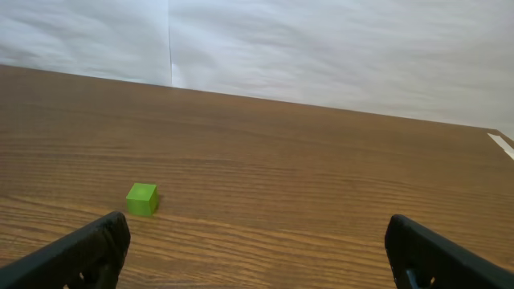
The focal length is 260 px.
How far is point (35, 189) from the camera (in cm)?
32.1
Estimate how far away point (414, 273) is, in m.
0.08
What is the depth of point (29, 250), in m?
0.25
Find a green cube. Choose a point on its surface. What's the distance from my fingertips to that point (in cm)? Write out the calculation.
Where the fingertips would meet: pixel (256, 228), depth: about 9.9 cm
Green cube: pixel (141, 197), depth: about 30.2 cm
Forward = object depth - fingertip depth = 30.2 - 9.9 = 20.3 cm
Right of the fingertips: about -13.2 cm
Down from the fingertips: about 2.7 cm
Total distance = sqrt(forward^2 + right^2 + down^2) = sqrt(20.3^2 + (-13.2)^2 + 2.7^2) = 24.4 cm
